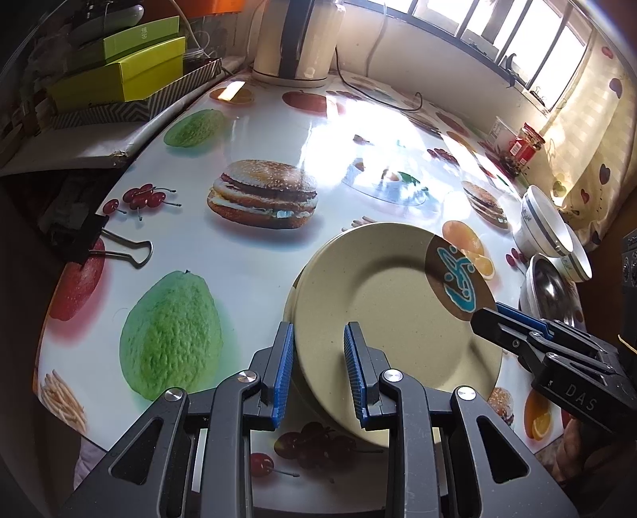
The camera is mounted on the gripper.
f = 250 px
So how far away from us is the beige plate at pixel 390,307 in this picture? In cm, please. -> 14.5 cm
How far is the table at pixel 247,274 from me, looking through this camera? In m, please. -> 0.164 m
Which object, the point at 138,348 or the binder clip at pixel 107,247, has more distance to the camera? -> the binder clip at pixel 107,247
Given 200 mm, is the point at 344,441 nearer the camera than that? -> yep
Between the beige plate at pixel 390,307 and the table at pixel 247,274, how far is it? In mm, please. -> 97 mm
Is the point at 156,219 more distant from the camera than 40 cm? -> nope
